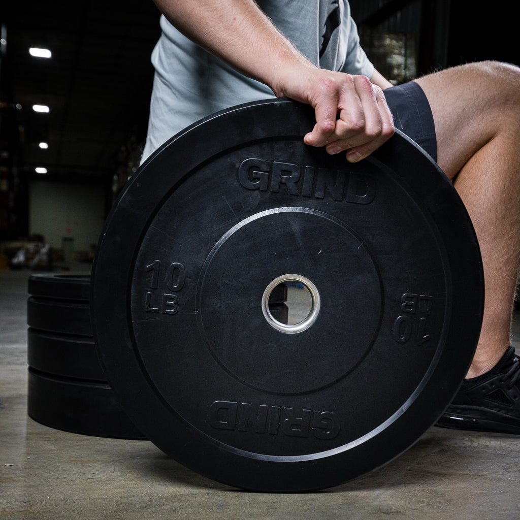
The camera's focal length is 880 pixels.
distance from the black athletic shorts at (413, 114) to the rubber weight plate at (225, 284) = 36.9 centimetres.
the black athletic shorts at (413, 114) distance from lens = 116.3 centimetres.
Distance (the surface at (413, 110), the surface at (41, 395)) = 69.0 centimetres.
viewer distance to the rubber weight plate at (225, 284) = 98.9 centimetres.
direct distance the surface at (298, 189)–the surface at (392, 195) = 10.7 centimetres.
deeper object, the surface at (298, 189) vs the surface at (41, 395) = The surface at (41, 395).
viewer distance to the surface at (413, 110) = 116.4 centimetres.
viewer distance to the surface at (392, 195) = 99.8 centimetres.
